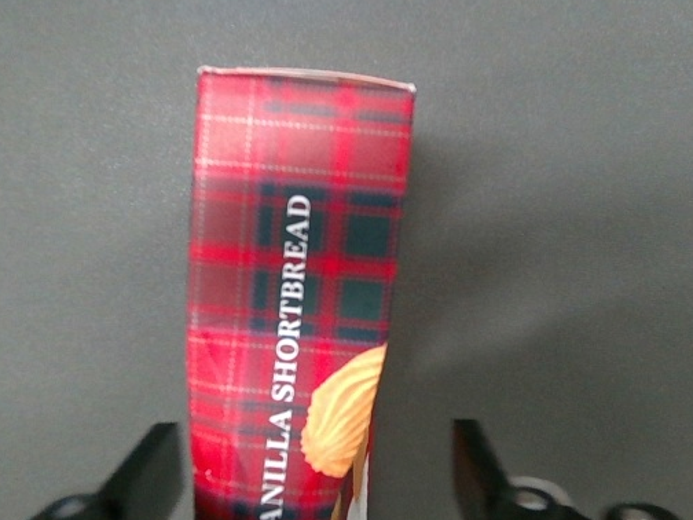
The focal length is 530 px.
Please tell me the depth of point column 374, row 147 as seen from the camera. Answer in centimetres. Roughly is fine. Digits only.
9
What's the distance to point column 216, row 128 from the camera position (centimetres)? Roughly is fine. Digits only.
9
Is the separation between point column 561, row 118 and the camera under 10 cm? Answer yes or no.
no
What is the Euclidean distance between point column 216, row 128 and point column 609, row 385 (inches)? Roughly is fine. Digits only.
7
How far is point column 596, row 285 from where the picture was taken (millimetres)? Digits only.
200
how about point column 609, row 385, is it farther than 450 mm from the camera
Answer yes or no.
no
